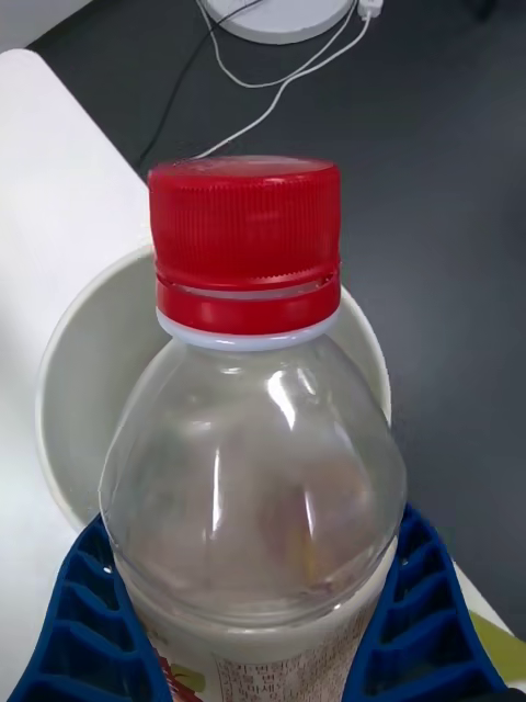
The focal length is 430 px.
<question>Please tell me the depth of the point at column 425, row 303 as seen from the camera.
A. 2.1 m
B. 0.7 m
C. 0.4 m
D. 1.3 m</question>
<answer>D</answer>
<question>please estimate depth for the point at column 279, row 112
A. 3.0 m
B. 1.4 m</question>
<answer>B</answer>
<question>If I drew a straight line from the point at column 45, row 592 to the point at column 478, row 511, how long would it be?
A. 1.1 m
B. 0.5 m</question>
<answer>A</answer>
